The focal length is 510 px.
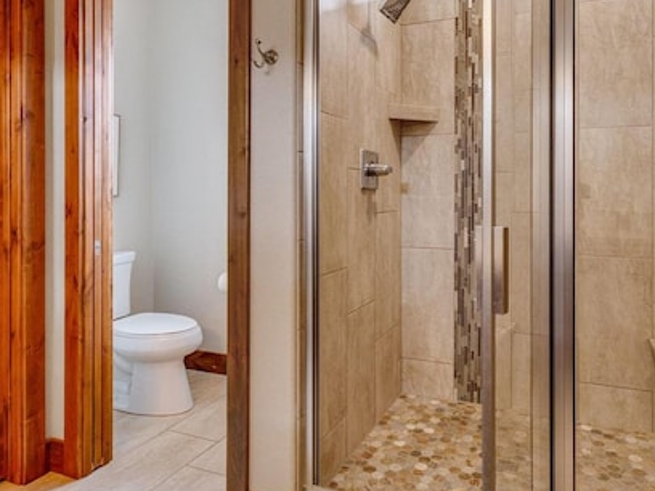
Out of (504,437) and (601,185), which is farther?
(601,185)

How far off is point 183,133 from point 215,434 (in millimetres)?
1815

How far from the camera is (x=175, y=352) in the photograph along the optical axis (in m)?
2.61

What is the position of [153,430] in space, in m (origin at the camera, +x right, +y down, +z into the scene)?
(-0.79, 0.85, 2.51)

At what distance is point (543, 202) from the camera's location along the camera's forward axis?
1.43 metres

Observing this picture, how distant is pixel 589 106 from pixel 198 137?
2.31 m

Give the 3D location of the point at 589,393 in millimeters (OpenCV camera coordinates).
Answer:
(979, 550, 1852)

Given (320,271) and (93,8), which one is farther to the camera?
(93,8)

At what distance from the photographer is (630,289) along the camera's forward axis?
183cm

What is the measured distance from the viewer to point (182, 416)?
2672 millimetres

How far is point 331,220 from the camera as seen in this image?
1.70m

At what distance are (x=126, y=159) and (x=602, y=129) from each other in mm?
2688

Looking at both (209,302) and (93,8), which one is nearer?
(93,8)

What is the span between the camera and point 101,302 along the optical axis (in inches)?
84.3

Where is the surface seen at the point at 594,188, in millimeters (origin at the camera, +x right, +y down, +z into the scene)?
(1000, -213, 1797)

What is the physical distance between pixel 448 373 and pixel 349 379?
1.15 ft

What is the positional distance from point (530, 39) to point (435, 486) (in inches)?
54.1

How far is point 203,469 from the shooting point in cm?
214

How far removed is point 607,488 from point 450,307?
0.75 meters

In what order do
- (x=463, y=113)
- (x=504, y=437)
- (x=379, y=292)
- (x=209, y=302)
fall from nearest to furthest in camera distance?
(x=504, y=437) < (x=463, y=113) < (x=379, y=292) < (x=209, y=302)

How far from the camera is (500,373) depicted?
1.11 metres

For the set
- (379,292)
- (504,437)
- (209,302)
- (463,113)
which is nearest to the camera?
(504,437)

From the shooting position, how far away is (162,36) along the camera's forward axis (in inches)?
128
